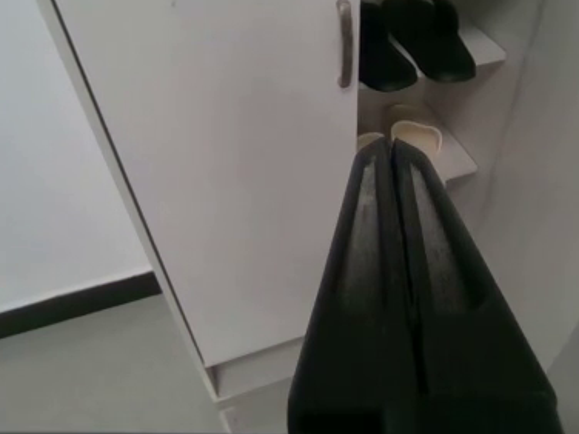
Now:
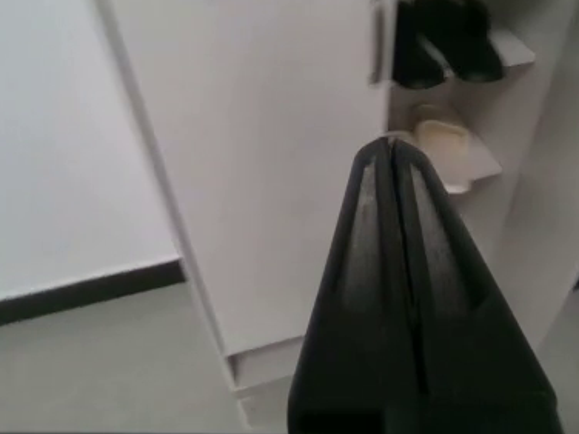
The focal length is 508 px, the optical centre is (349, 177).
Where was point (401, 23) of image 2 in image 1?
[364, 26]
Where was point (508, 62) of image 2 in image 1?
[479, 61]
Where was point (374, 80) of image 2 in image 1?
[344, 84]
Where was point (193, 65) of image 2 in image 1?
[156, 74]
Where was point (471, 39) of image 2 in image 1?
[440, 39]
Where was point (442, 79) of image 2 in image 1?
[414, 80]
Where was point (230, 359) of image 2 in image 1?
[210, 370]
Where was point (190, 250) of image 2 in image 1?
[160, 260]
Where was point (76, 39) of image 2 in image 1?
[36, 49]
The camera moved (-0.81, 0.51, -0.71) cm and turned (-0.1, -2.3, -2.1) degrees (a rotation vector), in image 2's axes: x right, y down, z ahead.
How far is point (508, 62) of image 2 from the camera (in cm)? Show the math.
Same point in image 1: (479, 61)
Lens distortion: small
Without the rotation = (479, 61) rotated by (0.1, 2.3, 2.1) degrees = (505, 64)
Parallax in x = 505 - 508 = -3 px, too small to triangulate
Depth ≈ 74.0 cm
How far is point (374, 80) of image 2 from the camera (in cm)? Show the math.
Same point in image 1: (344, 84)
Lens distortion: small
Without the rotation = (344, 84) rotated by (0.1, 2.3, 2.1) degrees = (368, 83)
Parallax in x = 368 - 374 = -6 px, too small to triangulate
Depth ≈ 56.8 cm
